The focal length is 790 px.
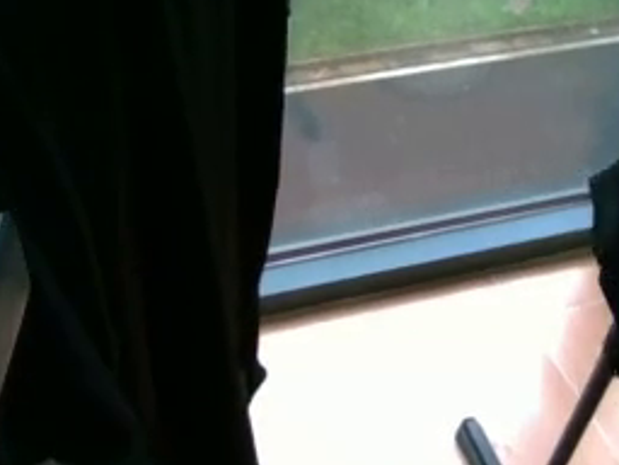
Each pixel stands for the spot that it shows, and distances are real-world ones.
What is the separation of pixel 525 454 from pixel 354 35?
0.734m

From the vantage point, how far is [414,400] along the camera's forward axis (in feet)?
4.536

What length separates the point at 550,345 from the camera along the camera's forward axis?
4.894 feet

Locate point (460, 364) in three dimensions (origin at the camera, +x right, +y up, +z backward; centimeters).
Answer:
(27.2, -24.3, -144.6)

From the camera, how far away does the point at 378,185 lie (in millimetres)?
1472

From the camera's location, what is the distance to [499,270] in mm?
1622

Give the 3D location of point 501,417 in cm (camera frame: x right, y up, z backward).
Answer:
(32.9, -32.1, -136.6)

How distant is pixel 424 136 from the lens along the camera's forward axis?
1.421 meters

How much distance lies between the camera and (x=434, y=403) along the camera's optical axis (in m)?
1.380

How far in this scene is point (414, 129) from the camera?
1.397m

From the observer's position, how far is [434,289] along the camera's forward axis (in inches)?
62.36

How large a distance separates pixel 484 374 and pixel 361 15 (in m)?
0.666

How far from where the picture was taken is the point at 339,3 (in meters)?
1.171

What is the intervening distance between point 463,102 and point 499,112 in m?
0.090

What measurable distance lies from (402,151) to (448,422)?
0.481 metres

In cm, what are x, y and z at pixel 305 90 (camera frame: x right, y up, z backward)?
(-0.9, 22.4, -127.9)
